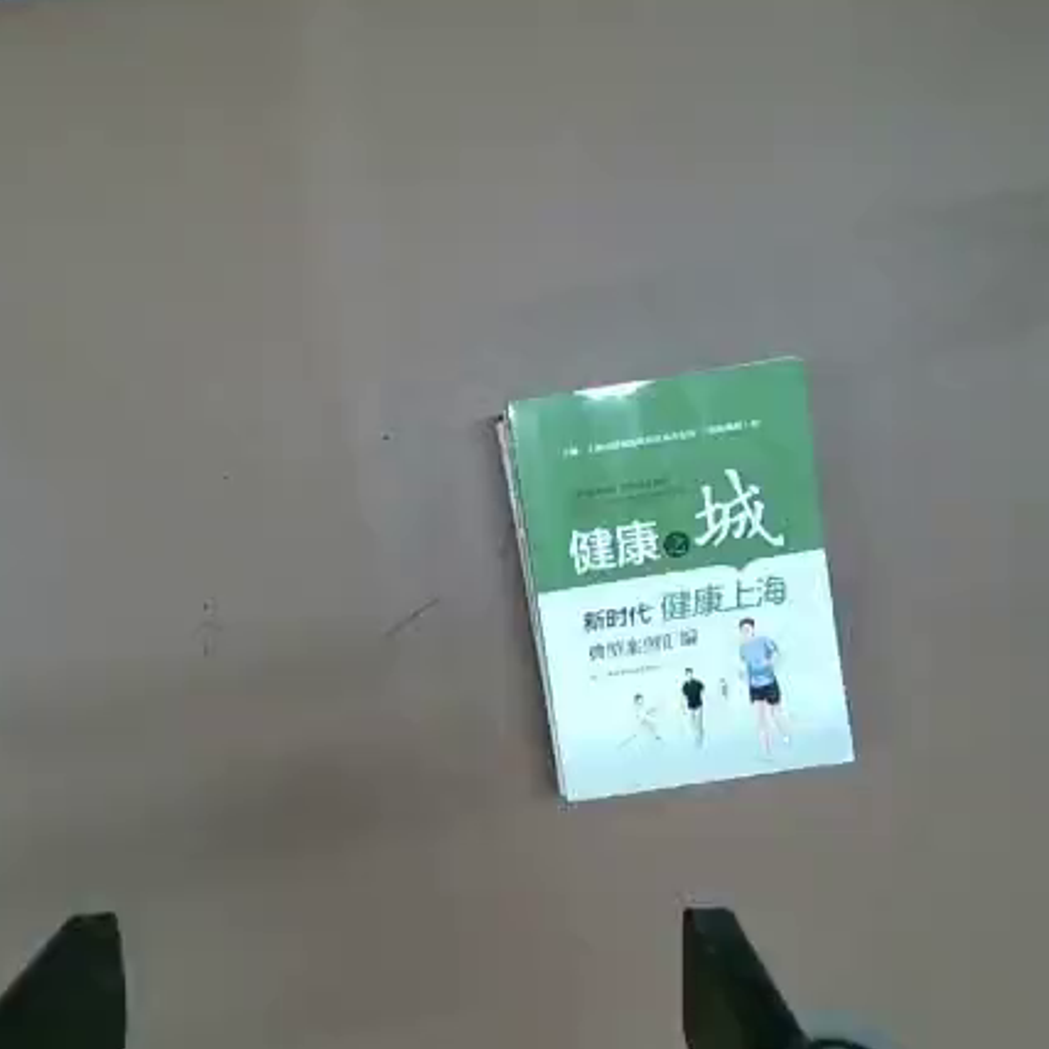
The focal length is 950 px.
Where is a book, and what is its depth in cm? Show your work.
Location: (664, 497)
Edge pixels: (649, 382), (705, 779)
Size in pixels = sqrt((705 - 649)^2 + (779 - 382)^2) = 401 px
Actual size ≈ 23.7 cm
Distance = focal length * actual size / size in pixels = 950 * 23.7 / 401 = 56.1 cm
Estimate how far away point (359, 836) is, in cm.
61.0
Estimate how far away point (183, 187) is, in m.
0.584
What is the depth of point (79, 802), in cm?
60.9
